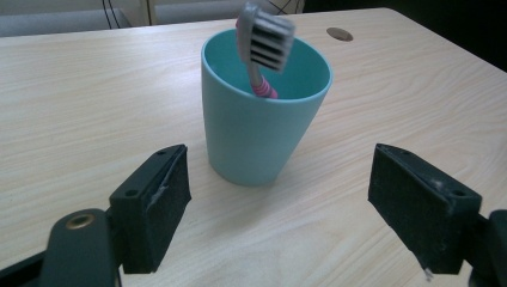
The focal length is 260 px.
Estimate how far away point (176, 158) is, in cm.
8.7
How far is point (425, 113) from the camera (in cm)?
34.3
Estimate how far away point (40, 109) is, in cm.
23.7
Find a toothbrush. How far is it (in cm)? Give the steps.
Location: (264, 31)
Endpoints: (237, 44), (286, 58)
Apparent size = sqrt((286 - 237)^2 + (58 - 44)^2) = 51 px
True size: about 1.7 cm
Distance from the camera = focal length * true size / apparent size = 260 * 1.7 / 51 = 8.7 cm
